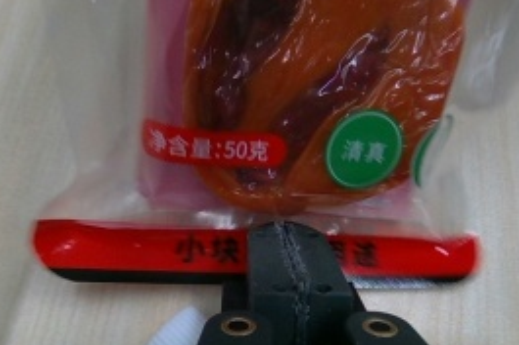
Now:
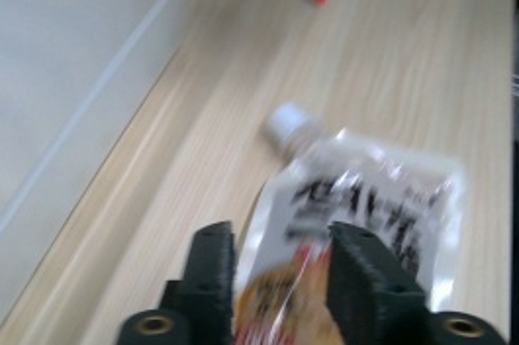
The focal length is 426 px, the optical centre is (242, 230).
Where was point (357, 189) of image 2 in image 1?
out of view
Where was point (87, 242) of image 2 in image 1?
out of view
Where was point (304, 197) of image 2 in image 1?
out of view
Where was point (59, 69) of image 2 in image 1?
out of view
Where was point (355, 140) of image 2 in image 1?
hidden
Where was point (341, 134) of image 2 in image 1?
hidden
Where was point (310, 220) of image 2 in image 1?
out of view
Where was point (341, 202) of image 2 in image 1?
out of view
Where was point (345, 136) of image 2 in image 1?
hidden
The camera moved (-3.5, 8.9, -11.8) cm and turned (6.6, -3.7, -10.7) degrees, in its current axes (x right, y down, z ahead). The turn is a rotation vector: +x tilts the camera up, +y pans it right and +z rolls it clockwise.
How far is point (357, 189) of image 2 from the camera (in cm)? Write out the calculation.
Match in image 1: out of view, so can't triangulate
Depth by eye ≈ 18.7 cm
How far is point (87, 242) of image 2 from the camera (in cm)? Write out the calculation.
Match in image 1: out of view, so can't triangulate
Depth by eye ≈ 18.0 cm
